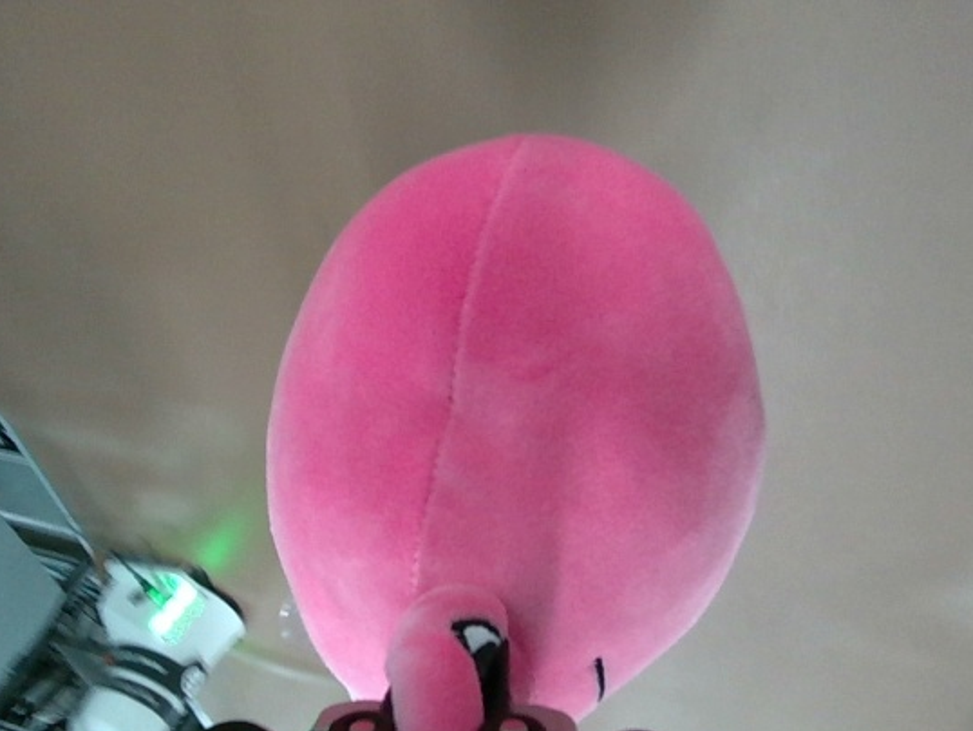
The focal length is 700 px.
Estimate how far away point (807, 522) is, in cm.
59.8
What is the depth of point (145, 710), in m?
0.89
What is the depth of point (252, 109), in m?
0.48
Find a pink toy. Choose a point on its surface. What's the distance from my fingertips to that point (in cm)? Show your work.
Where the fingertips would meet: at (456, 707), depth ≈ 16.4 cm
Pink toy: at (518, 426), depth ≈ 14.8 cm
Ahead = object depth - fingertip depth = 14.8 - 16.4 = -1.6 cm
Right of the fingertips ≈ 1.4 cm
Down from the fingertips ≈ -6.6 cm
Distance = sqrt(ahead^2 + right^2 + down^2) = sqrt((-1.6)^2 + 1.4^2 + (-6.6)^2) = 6.9 cm
